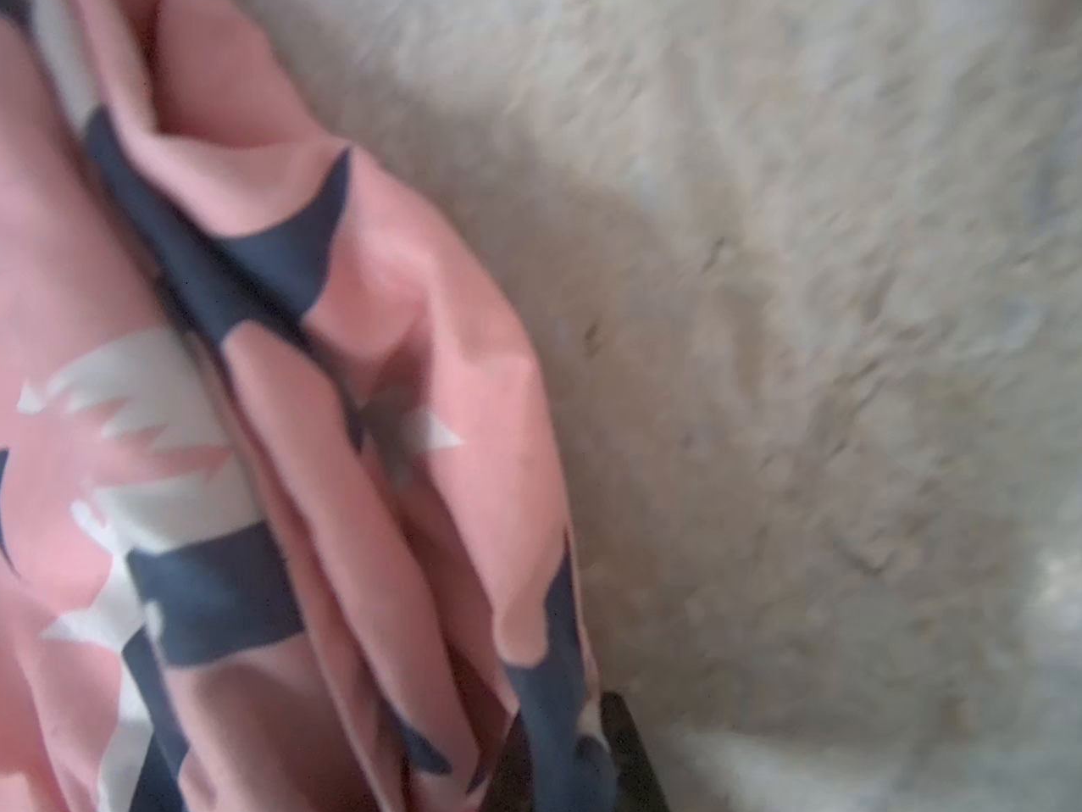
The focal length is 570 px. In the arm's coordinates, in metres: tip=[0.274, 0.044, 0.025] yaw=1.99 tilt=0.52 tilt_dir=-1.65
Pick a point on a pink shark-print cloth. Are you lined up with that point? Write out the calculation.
Pink shark-print cloth: at (94, 603)
Going straight down, the gripper lands at: (588, 671)
Gap right in the picture ≈ -0.103 m
Gap up in the picture ≈ 0.003 m
Picture right, in the arm's axes = (cos(yaw), sin(yaw)) = (cos(1.99), sin(1.99)) = (-0.407, 0.913)
Picture up, in the arm's axes = (-sin(yaw), cos(yaw)) = (-0.913, -0.407)
Move = gap right × picture right + gap up × picture up = -0.103 × (-0.407, 0.913) + 0.003 × (-0.913, -0.407) = (0.039, -0.095) m
New position = tip + move = (0.274, 0.044) + (0.039, -0.095) = (0.313, -0.051) m
Length of the move = √(0.039² + (-0.095)²) = 0.103 m
Lined up (within 0.02 m)? 0.103 ≥ 0.02, so no
